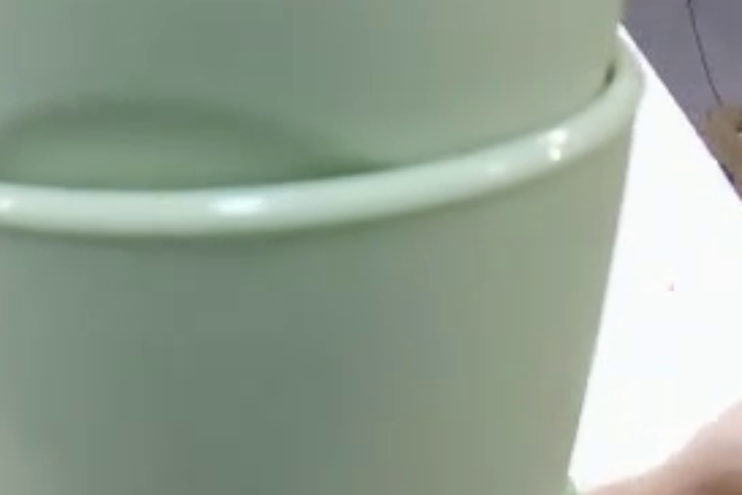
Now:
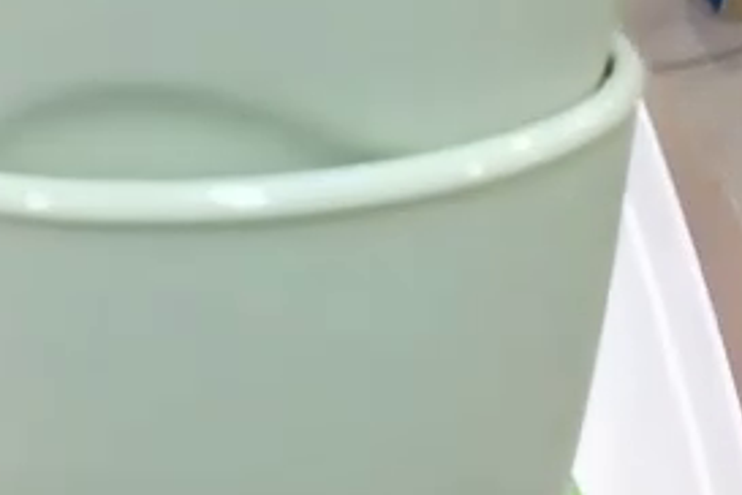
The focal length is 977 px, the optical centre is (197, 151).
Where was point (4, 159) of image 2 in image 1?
moved
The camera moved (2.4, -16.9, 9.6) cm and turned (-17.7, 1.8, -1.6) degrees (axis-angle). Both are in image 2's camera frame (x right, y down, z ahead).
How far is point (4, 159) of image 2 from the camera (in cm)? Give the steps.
In image 1: it moved, so can't triangulate
Depth ~ 6.9 cm
